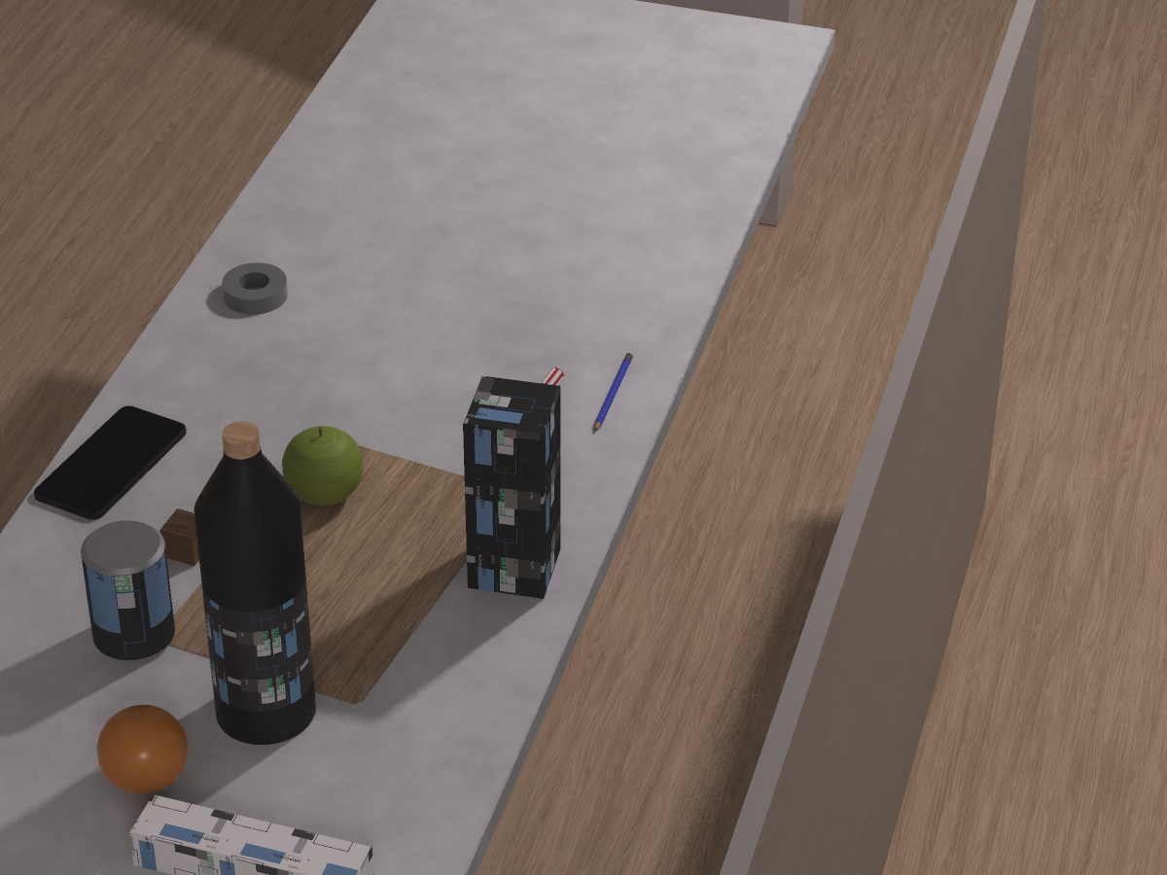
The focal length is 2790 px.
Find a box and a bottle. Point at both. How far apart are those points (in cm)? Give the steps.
Box: at (512, 486), depth ≈ 250.4 cm
Bottle: at (255, 594), depth ≈ 232.0 cm
Gap across the image ≈ 22.7 cm
Depth gap = 250.4 - 232.0 = 18.4 cm
Distance = √(gap across the image² + depth gap²) = √(22.7² + 18.4²) = 29.2 cm
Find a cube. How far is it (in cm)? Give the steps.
Position in the image: (181, 538)
Edges: (175, 511), (181, 561)
Size in pixels = √((181 - 175)² + (561 - 511)²) = 50 px
Physical size ≈ 4.7 cm
Depth = focal length × physical size / size in pixels = 2790 × 4.7 / 50 = 262.3 cm
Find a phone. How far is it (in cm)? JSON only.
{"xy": [110, 462], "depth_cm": 272.3}
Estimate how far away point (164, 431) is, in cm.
276.2
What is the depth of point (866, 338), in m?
4.097
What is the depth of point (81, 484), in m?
2.696
